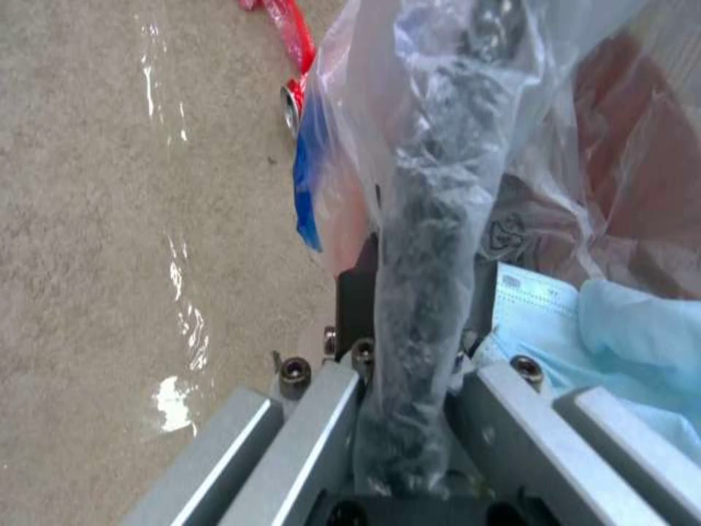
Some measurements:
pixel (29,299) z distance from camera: 14.8 in
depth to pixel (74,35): 17.2 in
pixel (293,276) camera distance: 17.5 in
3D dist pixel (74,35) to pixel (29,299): 9.7 in
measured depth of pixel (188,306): 16.2 in
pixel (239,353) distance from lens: 16.3 in
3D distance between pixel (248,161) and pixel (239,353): 7.2 in
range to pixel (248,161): 18.0 in
